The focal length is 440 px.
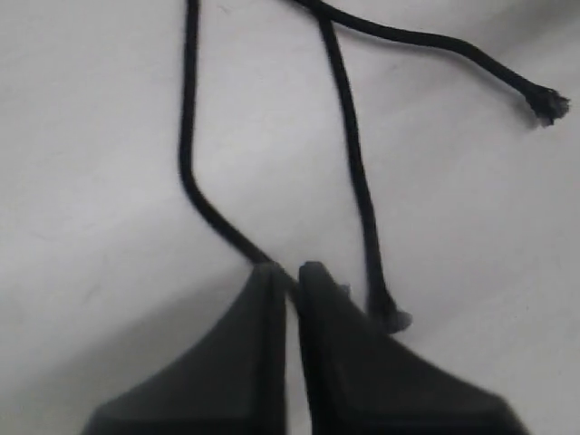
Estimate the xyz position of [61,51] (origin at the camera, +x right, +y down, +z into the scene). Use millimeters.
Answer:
(-108, -70, 215)

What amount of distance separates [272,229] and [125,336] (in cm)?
8.6

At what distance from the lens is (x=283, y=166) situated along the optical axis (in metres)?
0.23

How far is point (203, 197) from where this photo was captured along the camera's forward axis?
0.22 meters

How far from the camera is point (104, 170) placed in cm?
21.5

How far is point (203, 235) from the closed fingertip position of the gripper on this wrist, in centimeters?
11.3

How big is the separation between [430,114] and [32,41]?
207 millimetres

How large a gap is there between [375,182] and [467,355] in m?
0.18

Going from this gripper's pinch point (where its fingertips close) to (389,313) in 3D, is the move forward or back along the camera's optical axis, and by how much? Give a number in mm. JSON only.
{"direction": "back", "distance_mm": 32}

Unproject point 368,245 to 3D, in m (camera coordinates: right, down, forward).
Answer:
(0.043, 0.026, 0.240)

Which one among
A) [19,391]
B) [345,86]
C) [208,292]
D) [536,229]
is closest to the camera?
[208,292]

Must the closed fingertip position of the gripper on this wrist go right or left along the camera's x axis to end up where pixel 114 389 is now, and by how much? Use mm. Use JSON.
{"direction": "left", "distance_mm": 25}

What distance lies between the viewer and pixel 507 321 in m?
0.26

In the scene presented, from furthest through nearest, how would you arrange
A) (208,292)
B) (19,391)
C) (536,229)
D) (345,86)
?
(536,229), (345,86), (19,391), (208,292)

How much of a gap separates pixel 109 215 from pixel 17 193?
41mm

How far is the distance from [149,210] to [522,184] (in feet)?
0.69

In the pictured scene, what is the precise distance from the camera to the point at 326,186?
9.39 inches

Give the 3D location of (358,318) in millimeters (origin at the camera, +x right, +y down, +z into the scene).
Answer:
(15, 25, 94)

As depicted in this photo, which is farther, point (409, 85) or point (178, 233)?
point (409, 85)

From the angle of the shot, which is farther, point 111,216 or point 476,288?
point 476,288

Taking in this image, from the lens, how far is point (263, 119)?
23.3 centimetres

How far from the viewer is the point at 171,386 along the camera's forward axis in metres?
0.06

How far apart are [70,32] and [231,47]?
77 millimetres

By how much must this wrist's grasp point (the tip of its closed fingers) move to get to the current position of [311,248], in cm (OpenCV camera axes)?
(1.0, -0.5, 11.5)

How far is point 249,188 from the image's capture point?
0.753 feet

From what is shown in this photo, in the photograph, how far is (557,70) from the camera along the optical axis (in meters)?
0.27

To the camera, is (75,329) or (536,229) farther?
(536,229)
